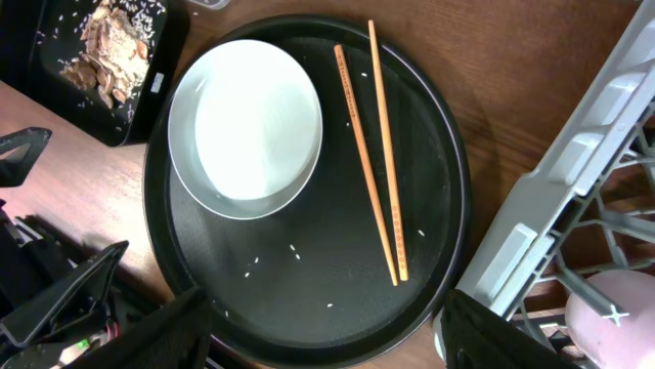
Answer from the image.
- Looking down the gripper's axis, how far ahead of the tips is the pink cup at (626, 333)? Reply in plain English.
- Along the gripper's pointing direction, the pink cup at (626, 333) lies ahead of the fingertips by 0.071 m.
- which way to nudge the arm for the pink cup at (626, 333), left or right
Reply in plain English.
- Relative to the gripper, the pink cup at (626, 333) is on the right.
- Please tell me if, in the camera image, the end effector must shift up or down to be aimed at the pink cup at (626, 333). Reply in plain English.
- For the fingers to point right at the pink cup at (626, 333), the wrist-cam view says move down.
